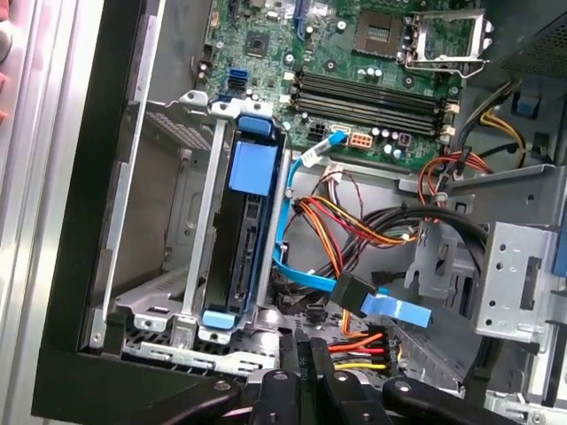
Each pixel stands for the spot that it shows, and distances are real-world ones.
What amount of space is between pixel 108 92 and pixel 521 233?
0.741 ft

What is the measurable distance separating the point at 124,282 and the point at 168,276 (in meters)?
0.05

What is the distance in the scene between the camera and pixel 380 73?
324 mm

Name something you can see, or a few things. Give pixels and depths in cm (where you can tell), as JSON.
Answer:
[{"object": "metal drive cage", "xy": [159, 221], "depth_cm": 30.9}, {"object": "disk", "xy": [236, 251], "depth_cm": 19.3}, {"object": "blue data cable", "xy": [393, 309]}]

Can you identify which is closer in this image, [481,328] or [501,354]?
[481,328]

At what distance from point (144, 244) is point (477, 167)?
280mm

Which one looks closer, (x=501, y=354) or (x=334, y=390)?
(x=334, y=390)

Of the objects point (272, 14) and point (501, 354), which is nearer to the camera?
point (501, 354)

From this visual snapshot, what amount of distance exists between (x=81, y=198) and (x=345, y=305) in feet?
0.45

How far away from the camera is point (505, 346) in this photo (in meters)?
0.21

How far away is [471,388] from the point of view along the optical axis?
0.589 ft

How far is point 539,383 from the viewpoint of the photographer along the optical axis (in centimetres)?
18.9

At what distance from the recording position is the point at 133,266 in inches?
9.95

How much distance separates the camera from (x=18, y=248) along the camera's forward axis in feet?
1.14

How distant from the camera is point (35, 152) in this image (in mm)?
347

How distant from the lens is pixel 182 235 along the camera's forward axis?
345 mm

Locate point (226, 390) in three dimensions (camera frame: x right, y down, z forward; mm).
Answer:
(-16, 50, 100)

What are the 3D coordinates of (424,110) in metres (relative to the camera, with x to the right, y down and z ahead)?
(0.132, -0.100, 0.326)
